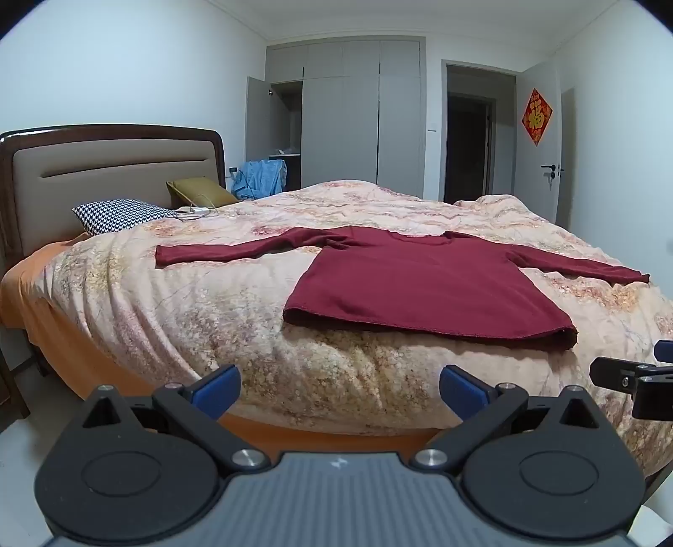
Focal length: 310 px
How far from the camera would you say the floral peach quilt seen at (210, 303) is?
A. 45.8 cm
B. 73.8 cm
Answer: A.
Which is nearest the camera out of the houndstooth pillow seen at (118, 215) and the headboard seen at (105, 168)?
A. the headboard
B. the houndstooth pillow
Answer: B.
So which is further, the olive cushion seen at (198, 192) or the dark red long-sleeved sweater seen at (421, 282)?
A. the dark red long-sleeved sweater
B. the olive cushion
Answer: B.
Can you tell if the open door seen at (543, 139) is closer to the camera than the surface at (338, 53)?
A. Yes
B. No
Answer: A.
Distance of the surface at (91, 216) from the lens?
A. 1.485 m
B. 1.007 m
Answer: B.
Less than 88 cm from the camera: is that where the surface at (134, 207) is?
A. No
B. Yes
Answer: A.
